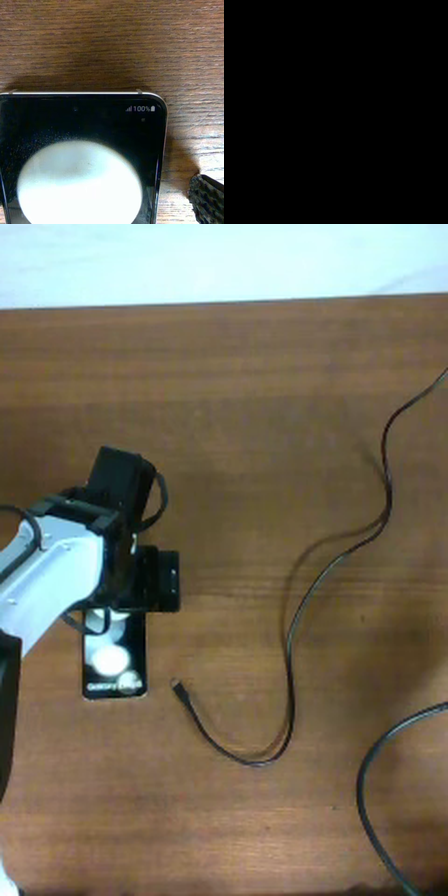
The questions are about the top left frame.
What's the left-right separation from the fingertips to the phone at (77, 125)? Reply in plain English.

Just about 0.3 inches to the left.

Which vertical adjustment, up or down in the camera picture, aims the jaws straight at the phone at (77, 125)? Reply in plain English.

Up, toward the phone at (77, 125).

